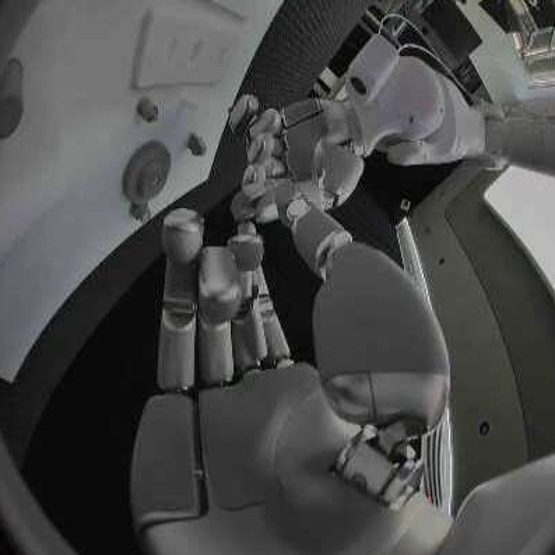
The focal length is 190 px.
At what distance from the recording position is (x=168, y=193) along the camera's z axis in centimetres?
24.4

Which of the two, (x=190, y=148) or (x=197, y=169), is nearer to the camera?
(x=190, y=148)

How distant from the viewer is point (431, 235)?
1974mm

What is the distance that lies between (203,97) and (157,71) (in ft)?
0.29

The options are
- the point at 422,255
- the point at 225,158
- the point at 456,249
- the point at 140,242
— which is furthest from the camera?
the point at 422,255

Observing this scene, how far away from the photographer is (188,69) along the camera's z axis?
0.12 m

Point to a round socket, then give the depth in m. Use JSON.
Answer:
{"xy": [146, 176], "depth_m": 0.160}

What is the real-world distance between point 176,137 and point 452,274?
7.904 ft

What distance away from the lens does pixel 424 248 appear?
6.697ft

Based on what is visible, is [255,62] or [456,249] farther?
[456,249]

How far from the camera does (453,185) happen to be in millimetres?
1747

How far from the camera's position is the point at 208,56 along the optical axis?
0.416 feet

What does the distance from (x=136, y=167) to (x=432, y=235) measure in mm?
2850

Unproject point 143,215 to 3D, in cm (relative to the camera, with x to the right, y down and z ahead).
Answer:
(-16.4, -5.5, 19.3)

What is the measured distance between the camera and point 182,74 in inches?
4.68

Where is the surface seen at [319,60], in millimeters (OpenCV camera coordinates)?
(97, -434, 340)

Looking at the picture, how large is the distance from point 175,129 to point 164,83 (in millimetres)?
67

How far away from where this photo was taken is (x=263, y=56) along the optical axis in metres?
0.20
